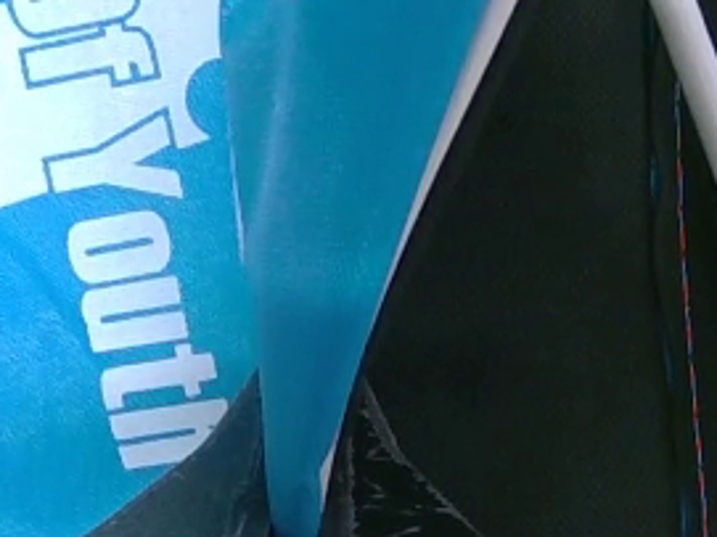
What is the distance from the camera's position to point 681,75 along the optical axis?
0.17 meters

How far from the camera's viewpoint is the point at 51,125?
17.3 centimetres

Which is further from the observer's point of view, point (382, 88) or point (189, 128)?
point (189, 128)

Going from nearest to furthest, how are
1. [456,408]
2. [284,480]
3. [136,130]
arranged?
[284,480]
[136,130]
[456,408]

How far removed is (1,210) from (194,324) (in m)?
0.04

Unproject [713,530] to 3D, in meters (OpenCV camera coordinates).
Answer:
(0.072, 0.053, 0.210)

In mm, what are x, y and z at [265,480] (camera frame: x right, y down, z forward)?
(-9, 21, 101)

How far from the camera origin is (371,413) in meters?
0.12

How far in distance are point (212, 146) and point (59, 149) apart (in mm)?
26

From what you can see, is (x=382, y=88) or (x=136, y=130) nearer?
(x=382, y=88)

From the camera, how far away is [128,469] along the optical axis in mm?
182

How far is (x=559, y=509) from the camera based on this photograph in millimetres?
203

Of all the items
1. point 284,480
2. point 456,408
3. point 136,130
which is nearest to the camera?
point 284,480

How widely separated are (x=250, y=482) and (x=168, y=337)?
0.274ft

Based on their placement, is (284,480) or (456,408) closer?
(284,480)

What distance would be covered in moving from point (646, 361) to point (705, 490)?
0.03 metres

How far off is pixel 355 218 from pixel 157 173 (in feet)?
0.24

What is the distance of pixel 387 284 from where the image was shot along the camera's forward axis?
11.1 centimetres

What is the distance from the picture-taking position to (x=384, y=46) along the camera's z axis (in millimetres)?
113

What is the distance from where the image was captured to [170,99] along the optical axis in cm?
17.3

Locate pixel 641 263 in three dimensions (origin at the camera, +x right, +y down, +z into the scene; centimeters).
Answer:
(5.3, -0.1, 19.6)

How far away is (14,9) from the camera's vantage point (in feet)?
0.55

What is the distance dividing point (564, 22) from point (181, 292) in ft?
0.27
